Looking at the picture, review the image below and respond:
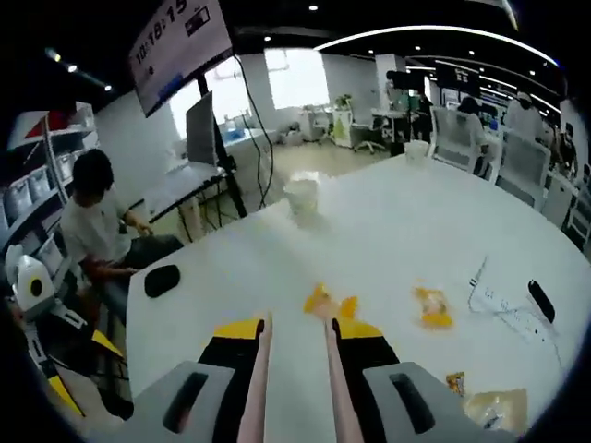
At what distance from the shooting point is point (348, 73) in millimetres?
4287

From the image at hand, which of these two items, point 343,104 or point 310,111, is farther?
point 310,111

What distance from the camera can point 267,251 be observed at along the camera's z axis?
39.2 cm

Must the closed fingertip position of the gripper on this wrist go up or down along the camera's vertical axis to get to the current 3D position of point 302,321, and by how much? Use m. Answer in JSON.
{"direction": "down", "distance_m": 0.079}

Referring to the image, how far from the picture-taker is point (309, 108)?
13.076 feet

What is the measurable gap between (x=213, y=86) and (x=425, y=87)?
4175mm

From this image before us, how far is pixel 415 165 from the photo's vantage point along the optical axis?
0.66 metres

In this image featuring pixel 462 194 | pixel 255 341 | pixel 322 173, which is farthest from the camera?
pixel 322 173

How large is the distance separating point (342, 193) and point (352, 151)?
10.390 feet

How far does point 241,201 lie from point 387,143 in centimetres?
368.7

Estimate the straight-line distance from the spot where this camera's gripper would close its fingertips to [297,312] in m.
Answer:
0.16

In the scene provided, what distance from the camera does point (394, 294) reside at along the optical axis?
0.27 metres

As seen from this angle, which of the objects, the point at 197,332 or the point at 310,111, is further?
the point at 310,111

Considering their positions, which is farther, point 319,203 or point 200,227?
point 200,227

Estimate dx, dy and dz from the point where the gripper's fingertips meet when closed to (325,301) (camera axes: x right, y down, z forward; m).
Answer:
(0.027, 0.052, 0.142)

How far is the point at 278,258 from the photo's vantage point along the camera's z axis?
14.57 inches

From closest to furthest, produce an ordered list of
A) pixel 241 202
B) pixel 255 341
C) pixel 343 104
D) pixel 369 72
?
pixel 255 341 → pixel 241 202 → pixel 343 104 → pixel 369 72

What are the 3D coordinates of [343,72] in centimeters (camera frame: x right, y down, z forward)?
(130.2, -454.0, 423.4)

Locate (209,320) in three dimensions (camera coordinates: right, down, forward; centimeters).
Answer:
(-14.9, 15.3, 27.2)

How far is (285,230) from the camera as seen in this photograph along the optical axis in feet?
1.44

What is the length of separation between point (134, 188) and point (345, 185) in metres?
4.40

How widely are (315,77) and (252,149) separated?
390.3 cm

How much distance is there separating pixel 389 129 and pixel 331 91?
2.44 metres

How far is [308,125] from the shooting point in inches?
158.61

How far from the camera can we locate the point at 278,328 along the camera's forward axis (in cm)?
25.4

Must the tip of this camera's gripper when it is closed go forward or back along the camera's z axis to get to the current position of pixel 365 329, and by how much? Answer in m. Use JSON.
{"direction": "back", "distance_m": 0.040}

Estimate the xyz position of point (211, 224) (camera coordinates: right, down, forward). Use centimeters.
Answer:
(-88.5, -3.5, 182.2)
